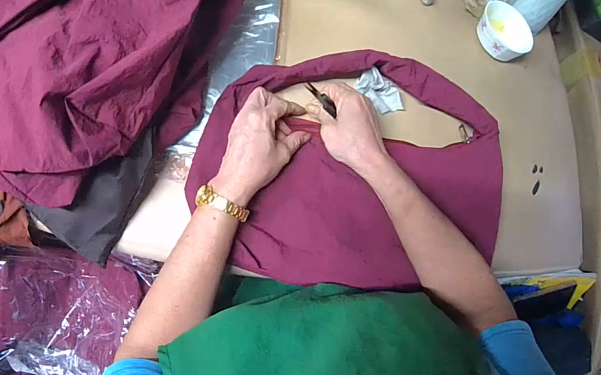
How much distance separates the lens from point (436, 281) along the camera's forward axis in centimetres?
35.8

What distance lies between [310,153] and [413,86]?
160 millimetres

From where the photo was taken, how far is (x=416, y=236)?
1.215 ft

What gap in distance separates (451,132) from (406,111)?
76 mm

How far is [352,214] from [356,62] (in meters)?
0.185

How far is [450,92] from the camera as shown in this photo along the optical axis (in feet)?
1.426

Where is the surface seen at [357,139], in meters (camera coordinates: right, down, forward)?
(0.061, -0.050, 0.372)

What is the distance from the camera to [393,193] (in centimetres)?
37.1

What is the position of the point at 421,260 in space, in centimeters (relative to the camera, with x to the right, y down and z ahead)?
(13.3, 8.2, 37.0)

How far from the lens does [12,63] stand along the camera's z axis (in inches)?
9.47

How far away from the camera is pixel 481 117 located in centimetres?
43.1

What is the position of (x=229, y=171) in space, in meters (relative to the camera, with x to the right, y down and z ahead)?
(-0.075, -0.017, 0.368)

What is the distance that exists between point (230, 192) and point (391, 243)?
0.198 metres

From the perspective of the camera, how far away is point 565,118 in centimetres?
51.4

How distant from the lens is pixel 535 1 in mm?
454

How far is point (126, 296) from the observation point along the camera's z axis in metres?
0.472

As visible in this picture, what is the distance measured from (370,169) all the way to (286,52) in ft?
0.680
